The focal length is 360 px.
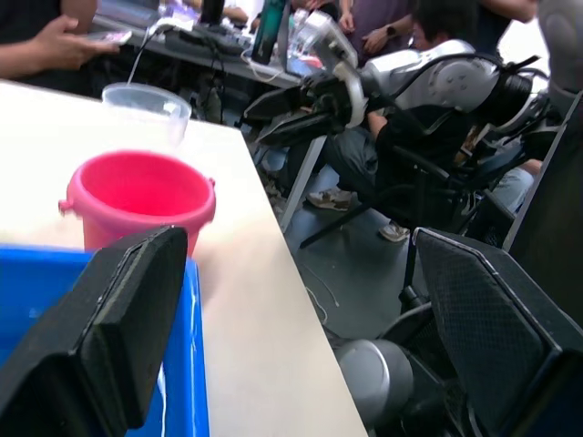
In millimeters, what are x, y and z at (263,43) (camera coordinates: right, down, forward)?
(-76, -504, 1041)

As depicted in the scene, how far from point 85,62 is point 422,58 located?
0.813 m

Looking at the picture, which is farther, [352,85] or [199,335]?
[352,85]

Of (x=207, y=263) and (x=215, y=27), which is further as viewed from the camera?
(x=215, y=27)

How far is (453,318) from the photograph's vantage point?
0.079 meters

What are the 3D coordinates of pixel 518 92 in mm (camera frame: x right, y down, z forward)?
(244, -131, 375)

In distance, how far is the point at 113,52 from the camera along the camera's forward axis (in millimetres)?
849

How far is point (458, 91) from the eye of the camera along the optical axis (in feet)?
1.248

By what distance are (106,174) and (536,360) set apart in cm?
32.2

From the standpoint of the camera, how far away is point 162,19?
3.202 ft

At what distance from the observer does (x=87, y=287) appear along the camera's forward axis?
6.2 cm

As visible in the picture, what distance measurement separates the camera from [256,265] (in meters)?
0.418

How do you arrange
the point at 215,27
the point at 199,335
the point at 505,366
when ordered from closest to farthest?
the point at 505,366
the point at 199,335
the point at 215,27

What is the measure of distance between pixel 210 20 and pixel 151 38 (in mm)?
203

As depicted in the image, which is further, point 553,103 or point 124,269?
point 553,103

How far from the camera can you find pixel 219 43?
985mm

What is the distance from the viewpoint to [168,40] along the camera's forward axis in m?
0.959

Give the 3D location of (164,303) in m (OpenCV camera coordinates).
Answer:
(-0.027, 0.019, 0.078)

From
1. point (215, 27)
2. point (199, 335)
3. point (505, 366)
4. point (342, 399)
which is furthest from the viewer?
point (215, 27)

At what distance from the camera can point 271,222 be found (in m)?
0.499

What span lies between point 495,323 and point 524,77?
0.405 m

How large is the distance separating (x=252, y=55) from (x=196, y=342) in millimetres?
1023

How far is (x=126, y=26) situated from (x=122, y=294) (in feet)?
3.613
